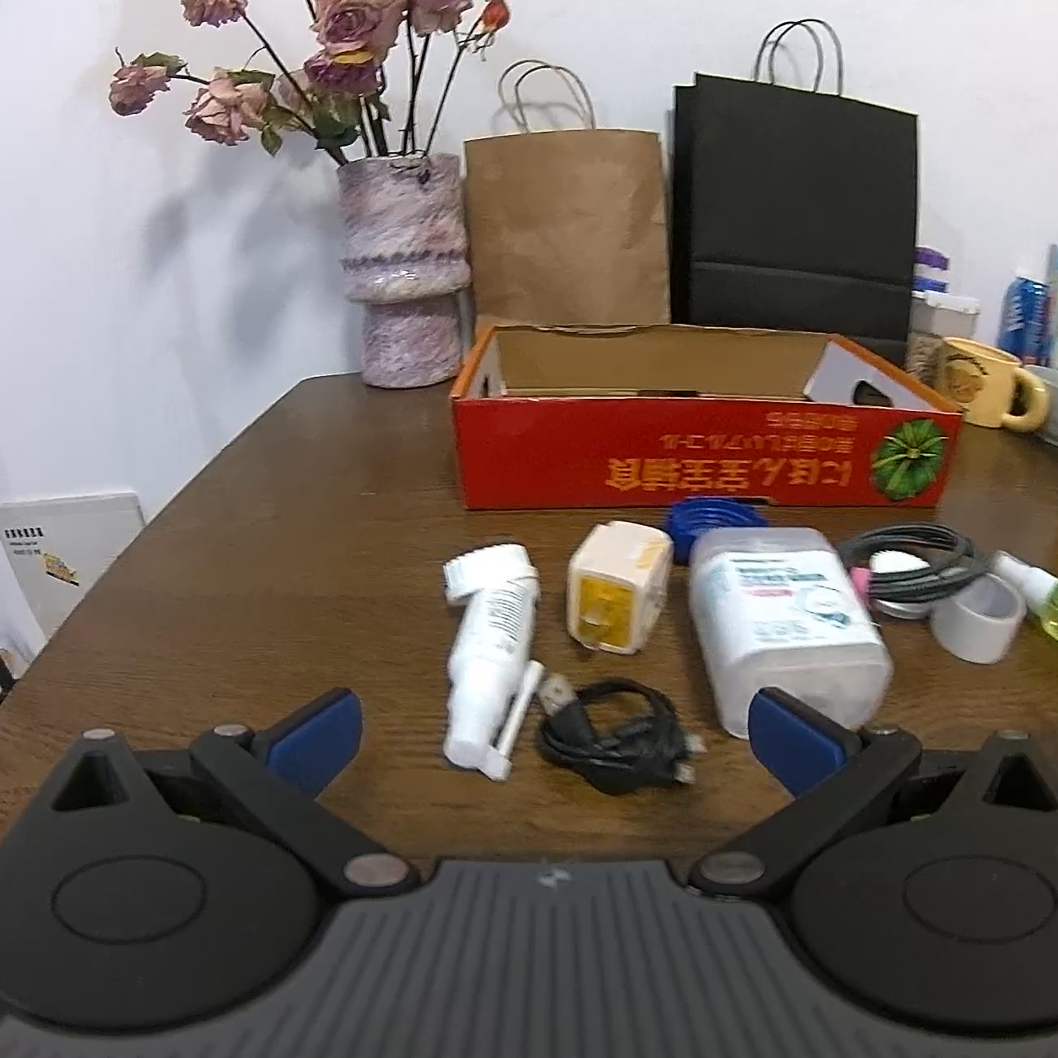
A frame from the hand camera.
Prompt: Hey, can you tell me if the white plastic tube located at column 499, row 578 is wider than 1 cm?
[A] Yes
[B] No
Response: A

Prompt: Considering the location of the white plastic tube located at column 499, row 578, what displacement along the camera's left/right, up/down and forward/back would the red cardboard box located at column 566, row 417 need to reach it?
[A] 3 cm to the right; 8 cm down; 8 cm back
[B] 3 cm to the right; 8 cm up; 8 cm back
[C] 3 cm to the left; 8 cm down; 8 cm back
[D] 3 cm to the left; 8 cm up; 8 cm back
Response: C

